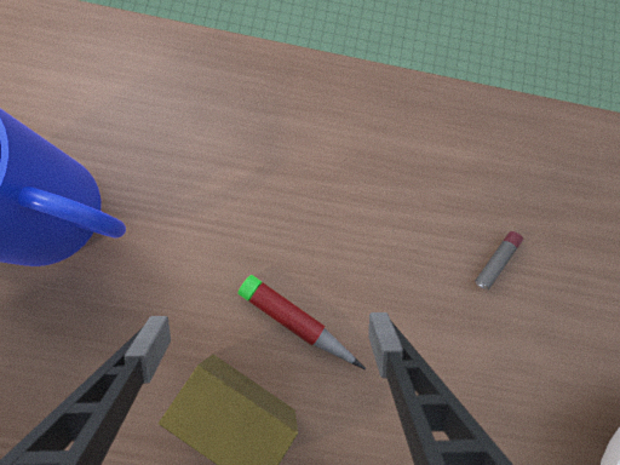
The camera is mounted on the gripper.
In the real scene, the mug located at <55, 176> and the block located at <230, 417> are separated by 0.157 m, point to point.
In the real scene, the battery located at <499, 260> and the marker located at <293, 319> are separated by 0.143 m, point to point.
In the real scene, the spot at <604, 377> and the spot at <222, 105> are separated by 0.322 m, point to point.
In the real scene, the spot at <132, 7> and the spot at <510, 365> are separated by 1.184 m, point to point.
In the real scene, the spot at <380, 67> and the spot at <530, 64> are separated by 1.023 m, point to point.
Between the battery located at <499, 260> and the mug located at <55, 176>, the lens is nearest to the mug.
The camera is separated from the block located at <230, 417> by 0.215 m.
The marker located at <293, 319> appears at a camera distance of 0.260 m.
